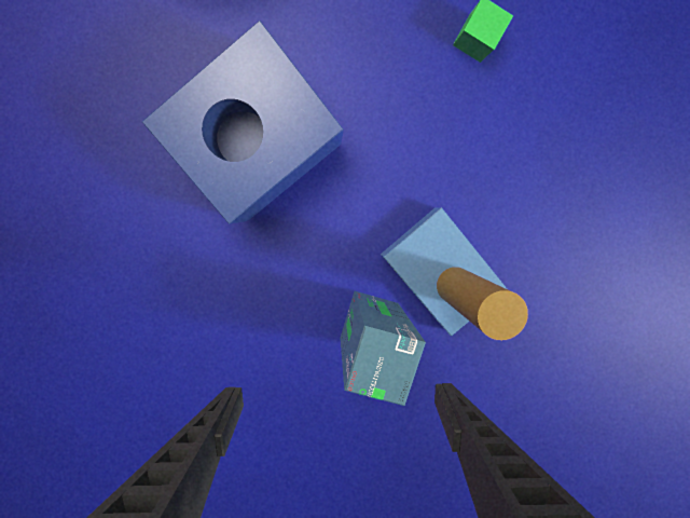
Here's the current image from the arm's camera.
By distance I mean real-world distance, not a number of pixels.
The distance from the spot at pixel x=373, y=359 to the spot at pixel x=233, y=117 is 0.145 m.
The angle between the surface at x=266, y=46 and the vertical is 90 deg.
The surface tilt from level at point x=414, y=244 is 0 deg.
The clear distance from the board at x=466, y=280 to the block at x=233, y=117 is 0.066 m.
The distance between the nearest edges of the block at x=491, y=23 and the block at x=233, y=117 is 0.086 m.
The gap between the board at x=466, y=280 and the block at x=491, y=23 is 0.088 m.
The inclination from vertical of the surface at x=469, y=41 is 1 deg.
